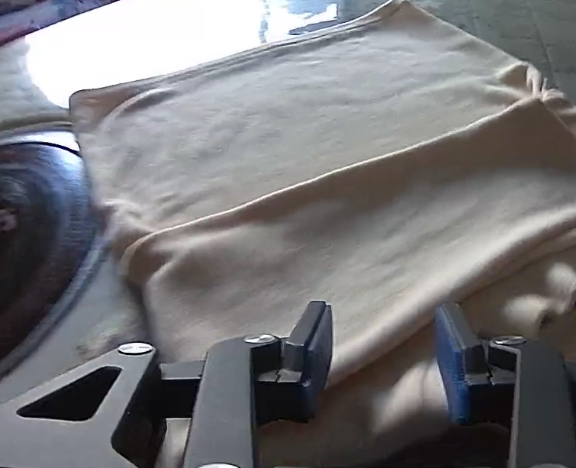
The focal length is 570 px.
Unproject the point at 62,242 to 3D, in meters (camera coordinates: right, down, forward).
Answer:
(-0.124, 0.007, 0.296)

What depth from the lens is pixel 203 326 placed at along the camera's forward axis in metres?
0.206

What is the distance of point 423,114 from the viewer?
1.070ft

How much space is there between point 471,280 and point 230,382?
119mm

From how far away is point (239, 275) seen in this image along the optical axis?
0.225 m

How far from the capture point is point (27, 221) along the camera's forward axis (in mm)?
316

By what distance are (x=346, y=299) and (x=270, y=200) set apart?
2.64 inches

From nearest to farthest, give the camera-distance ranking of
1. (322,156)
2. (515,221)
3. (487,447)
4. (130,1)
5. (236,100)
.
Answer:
1. (487,447)
2. (515,221)
3. (322,156)
4. (236,100)
5. (130,1)

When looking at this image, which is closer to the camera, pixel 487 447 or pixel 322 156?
pixel 487 447

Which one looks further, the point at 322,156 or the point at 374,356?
the point at 322,156

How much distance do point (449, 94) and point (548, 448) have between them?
11.91 inches

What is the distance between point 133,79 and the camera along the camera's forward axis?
17.22 inches

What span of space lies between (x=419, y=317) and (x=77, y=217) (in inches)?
8.32

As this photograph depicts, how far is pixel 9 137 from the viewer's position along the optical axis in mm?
399

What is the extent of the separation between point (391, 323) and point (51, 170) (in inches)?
10.40

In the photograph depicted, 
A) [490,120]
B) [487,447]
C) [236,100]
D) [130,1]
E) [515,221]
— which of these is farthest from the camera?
[130,1]

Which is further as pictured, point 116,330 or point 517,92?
point 517,92

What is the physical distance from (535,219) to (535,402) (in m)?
0.156

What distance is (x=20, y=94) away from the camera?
0.457 meters

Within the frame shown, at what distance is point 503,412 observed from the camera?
0.311 ft

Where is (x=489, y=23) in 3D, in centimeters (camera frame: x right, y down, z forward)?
(16.9, -17.9, 44.0)

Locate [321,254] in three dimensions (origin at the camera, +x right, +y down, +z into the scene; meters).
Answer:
(0.013, 0.008, 0.229)

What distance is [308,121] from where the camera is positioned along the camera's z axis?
0.337m
